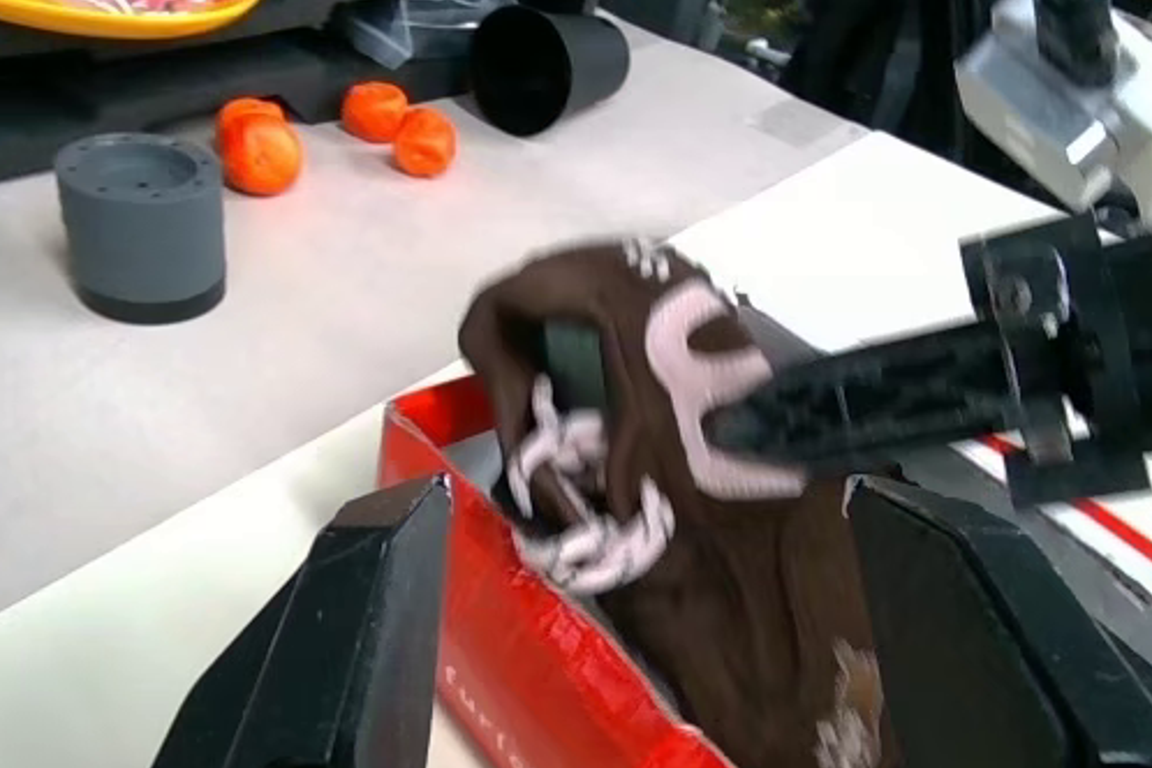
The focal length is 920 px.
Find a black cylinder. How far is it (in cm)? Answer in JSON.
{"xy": [542, 68], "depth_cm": 58.6}
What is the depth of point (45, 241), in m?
0.389
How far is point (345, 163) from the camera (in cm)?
50.5
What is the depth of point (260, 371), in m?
0.359
